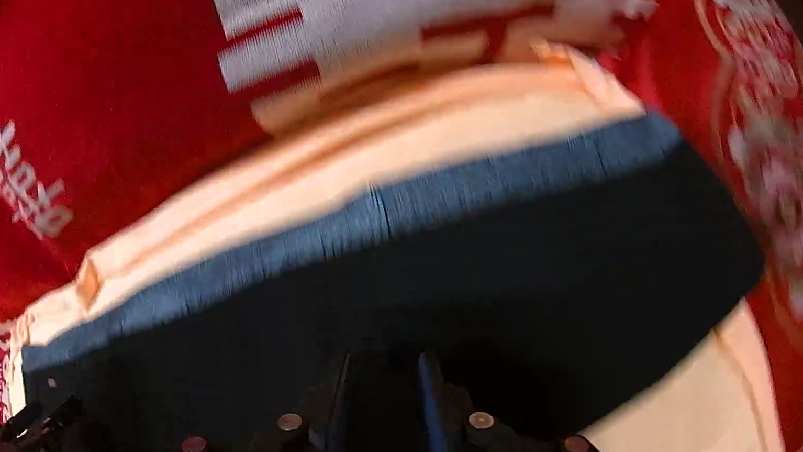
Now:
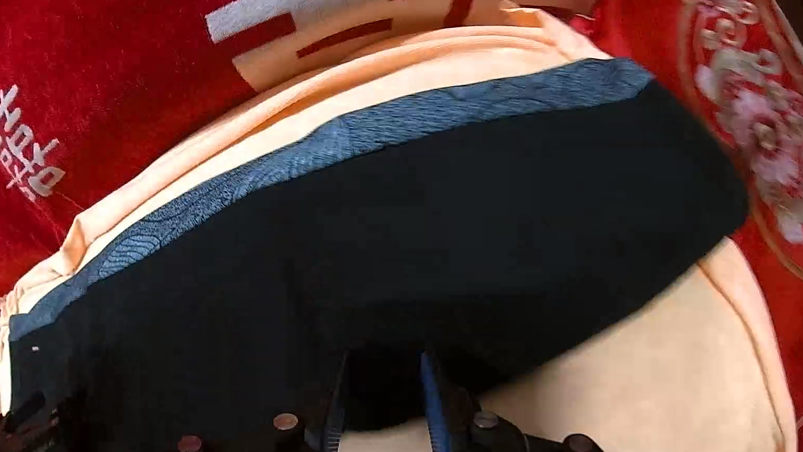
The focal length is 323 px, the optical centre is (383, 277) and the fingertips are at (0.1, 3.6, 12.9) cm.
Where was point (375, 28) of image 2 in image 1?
[402, 70]
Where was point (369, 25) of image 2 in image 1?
[396, 69]
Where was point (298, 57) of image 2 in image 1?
[319, 101]
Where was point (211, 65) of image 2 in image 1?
[225, 112]
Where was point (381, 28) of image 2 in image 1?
[409, 70]
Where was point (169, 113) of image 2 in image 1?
[181, 159]
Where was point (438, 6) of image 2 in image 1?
[469, 47]
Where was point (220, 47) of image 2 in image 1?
[236, 93]
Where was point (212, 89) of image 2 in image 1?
[226, 134]
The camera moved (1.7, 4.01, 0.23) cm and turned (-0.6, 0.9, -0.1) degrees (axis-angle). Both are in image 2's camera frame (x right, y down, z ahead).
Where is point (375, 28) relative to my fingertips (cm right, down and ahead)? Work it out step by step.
Same point in image 1: (402, 70)
Lens distortion: too large to triangulate
Depth ≈ 18.5 cm
Right of the camera ≈ -0.6 cm
Down from the camera ≈ -18.4 cm
Offset = (right, down, depth) - fingertips = (-0.6, -18.4, 18.5) - (0.1, 3.6, 12.9) = (-0.7, -22.0, 5.6) cm
Is that point where the fingertips would close? no
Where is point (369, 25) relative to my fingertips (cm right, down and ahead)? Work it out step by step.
Same point in image 1: (396, 69)
Lens distortion: too large to triangulate
Depth ≈ 18.1 cm
Right of the camera ≈ -1.0 cm
Down from the camera ≈ -18.2 cm
Offset = (right, down, depth) - fingertips = (-1.0, -18.2, 18.1) - (0.1, 3.6, 12.9) = (-1.1, -21.8, 5.2) cm
Is that point where the fingertips would close? no
